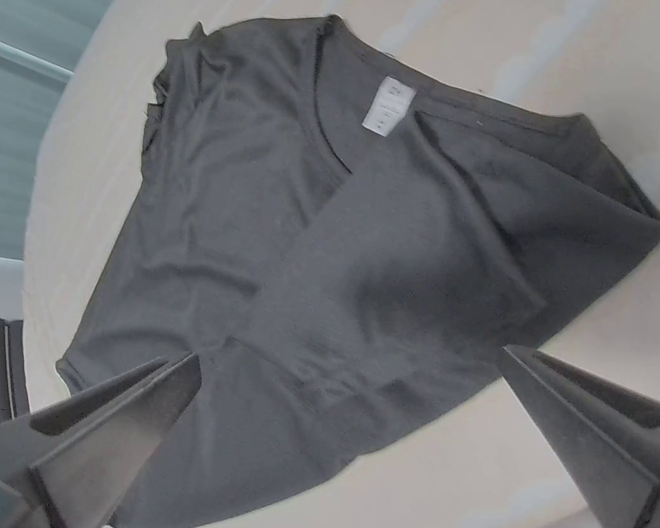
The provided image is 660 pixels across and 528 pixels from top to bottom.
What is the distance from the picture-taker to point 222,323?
0.230 metres

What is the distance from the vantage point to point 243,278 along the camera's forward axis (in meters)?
0.220

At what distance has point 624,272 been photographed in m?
0.099

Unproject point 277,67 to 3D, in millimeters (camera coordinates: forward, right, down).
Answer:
(210, -40, -141)

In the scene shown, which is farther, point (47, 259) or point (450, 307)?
point (47, 259)

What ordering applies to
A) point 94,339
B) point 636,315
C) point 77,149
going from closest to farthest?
point 636,315, point 94,339, point 77,149

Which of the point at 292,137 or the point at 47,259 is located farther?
the point at 47,259

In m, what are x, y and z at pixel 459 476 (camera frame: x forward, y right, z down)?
(0.138, 0.057, 0.101)

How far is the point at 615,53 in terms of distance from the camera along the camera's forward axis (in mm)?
98

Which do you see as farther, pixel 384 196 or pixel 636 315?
pixel 384 196

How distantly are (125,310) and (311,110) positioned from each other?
0.290 m

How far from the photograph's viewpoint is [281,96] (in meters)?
0.208

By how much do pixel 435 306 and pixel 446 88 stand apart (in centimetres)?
10.8

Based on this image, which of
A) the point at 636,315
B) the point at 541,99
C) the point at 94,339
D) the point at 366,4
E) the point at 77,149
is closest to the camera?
the point at 636,315

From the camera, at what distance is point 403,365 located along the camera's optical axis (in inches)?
5.90

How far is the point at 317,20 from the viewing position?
0.192 m

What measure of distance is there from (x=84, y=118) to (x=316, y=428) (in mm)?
805

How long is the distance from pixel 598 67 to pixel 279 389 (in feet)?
0.777

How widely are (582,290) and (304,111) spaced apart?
0.182m

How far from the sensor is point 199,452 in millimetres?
239

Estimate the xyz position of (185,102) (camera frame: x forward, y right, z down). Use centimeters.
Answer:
(28.2, -14.5, -15.3)

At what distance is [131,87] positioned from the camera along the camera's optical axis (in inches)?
16.50

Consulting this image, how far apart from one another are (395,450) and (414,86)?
187mm
